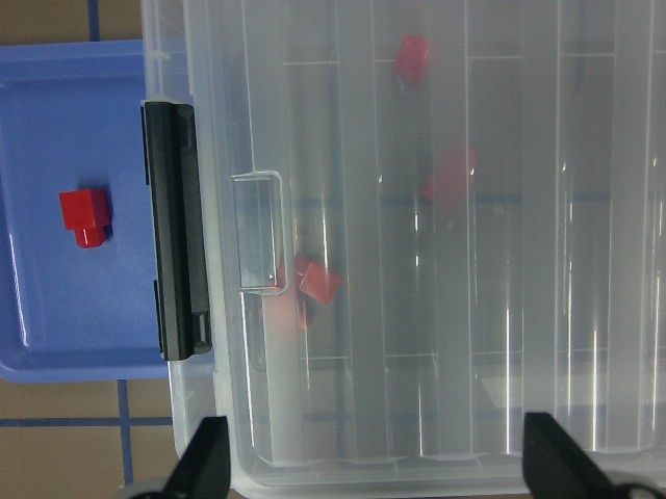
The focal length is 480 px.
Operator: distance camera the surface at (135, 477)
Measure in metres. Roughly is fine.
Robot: Approx. 0.54 m.
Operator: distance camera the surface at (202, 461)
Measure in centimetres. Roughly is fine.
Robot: Approx. 12 cm.
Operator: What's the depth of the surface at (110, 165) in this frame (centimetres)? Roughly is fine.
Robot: Approx. 49 cm.
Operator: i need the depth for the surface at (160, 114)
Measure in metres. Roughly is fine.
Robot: Approx. 0.32 m.
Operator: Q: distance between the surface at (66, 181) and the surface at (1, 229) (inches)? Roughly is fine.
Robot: Approx. 3 in.
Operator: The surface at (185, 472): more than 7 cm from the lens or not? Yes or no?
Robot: Yes.
